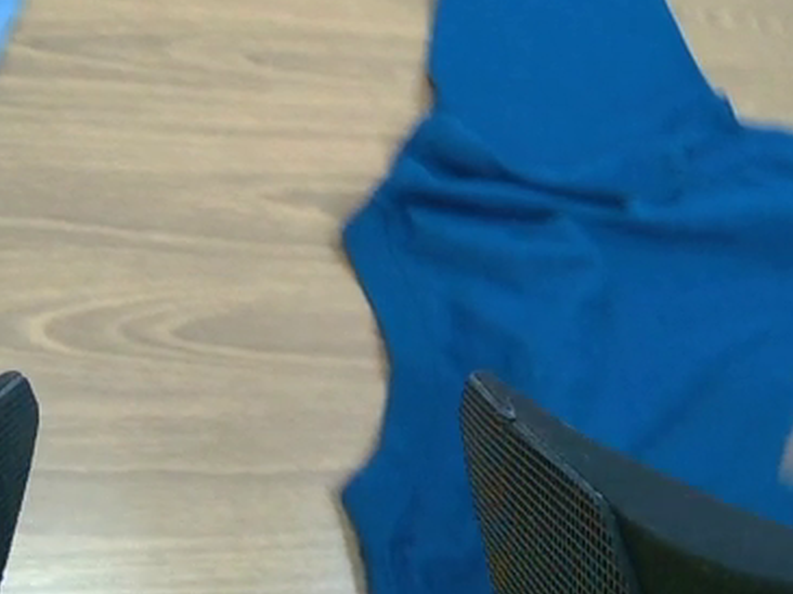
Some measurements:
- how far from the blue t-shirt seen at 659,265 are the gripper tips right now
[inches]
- 14.8 inches
